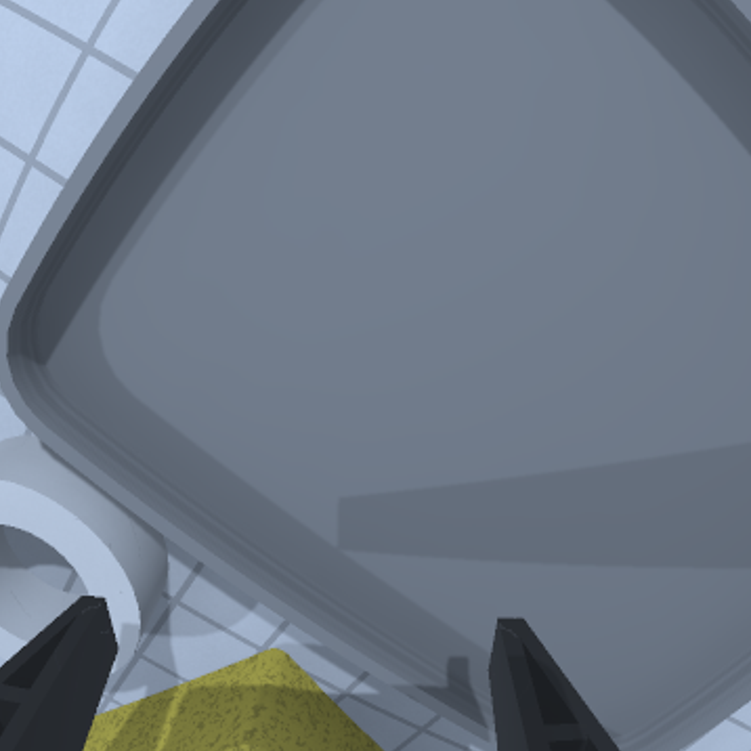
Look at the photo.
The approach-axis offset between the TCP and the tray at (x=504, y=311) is 3.0 cm.
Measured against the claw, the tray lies right.
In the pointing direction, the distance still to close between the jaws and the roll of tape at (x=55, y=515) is 1.6 cm.
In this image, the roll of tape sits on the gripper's left.
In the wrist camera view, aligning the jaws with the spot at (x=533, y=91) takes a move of 3.7 cm right and 8.2 cm up.
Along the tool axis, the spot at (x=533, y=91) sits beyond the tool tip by 3.0 cm.
